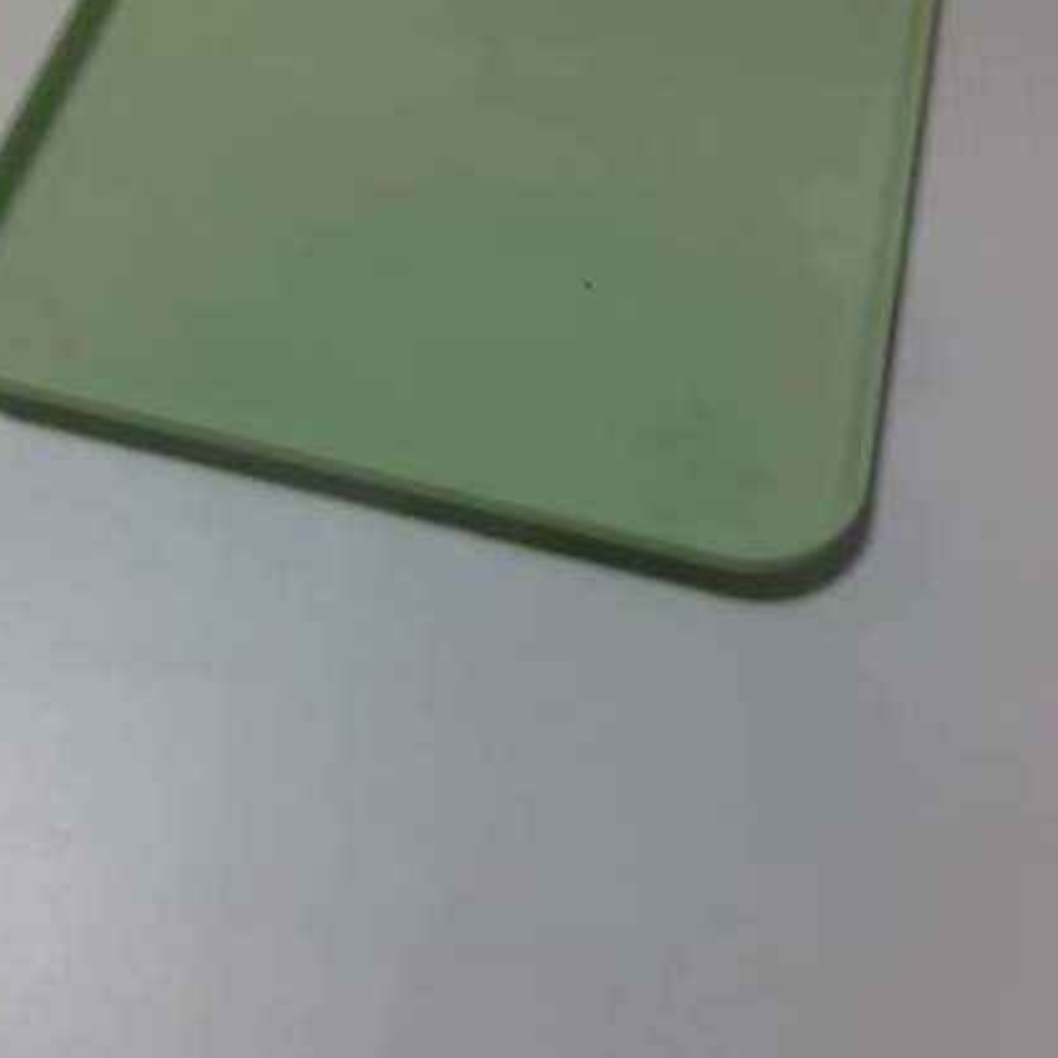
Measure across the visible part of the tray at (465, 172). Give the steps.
Actual span ≈ 27.0 cm
Opposite edges: (12, 128), (902, 252)
Span in pixels = sqrt((902 - 12)^2 + (252 - 128)^2) = 899 px
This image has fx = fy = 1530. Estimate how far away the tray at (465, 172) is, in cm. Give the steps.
Distance = focal length * actual span / span in pixels = 1530 * 27.0 / 899 = 46.0 cm
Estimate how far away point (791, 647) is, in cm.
39.4
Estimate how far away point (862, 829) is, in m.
0.369
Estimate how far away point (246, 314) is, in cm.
44.4
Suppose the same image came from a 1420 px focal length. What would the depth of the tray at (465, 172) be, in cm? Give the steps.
Distance = focal length * actual span / span in pixels = 1420 * 27.0 / 899 = 42.6 cm
